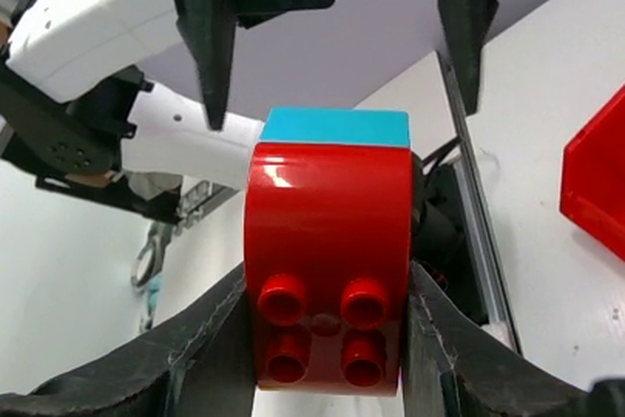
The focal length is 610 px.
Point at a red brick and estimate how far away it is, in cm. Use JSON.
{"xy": [326, 233], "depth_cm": 11.7}
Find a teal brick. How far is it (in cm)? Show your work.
Location: (338, 127)
Opposite edges: (265, 124), (410, 129)
Span in pixels = √((410 - 265)² + (129 - 124)²) = 145 px
Actual span ≈ 3.2 cm
Distance from the camera = focal length × actual span / span in pixels = 610 × 3.2 / 145 = 13.5 cm
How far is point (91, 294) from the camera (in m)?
2.405
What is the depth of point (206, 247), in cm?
99.1
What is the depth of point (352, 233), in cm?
11.7
